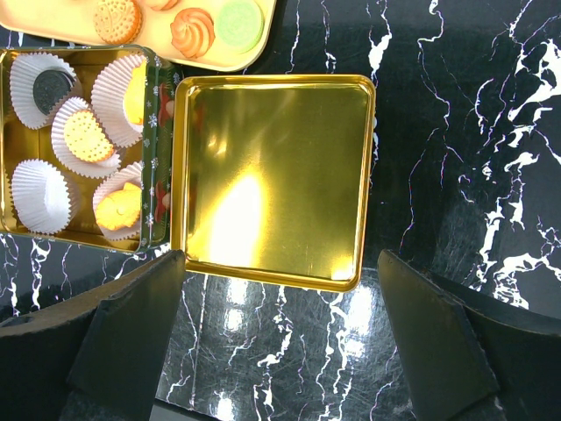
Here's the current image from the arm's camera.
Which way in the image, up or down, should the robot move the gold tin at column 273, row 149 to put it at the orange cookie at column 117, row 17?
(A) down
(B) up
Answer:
(B) up
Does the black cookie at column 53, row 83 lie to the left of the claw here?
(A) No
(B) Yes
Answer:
(B) Yes
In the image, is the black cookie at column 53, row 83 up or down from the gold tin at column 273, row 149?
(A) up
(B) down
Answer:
(A) up
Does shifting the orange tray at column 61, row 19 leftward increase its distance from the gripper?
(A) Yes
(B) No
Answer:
(A) Yes
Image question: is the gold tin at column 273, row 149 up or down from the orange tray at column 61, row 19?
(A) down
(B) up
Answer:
(A) down
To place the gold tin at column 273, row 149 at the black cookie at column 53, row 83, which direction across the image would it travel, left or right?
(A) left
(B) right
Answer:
(A) left
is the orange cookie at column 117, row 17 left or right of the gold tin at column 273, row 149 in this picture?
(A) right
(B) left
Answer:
(B) left
